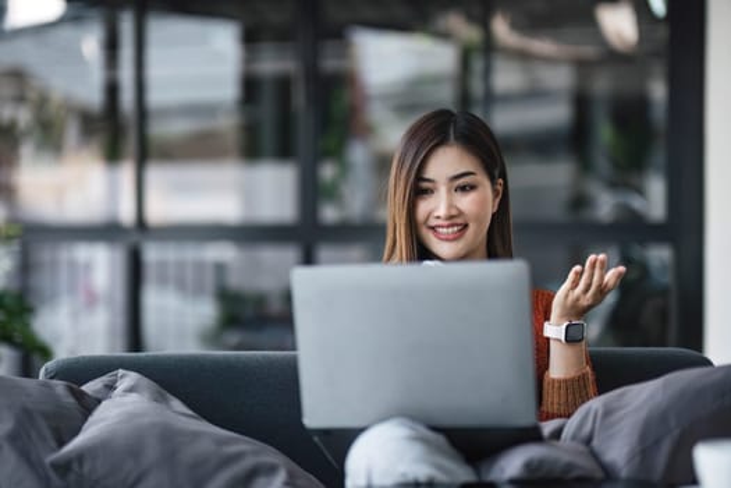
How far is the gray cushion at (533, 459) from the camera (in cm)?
231.3
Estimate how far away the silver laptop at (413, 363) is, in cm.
229.7
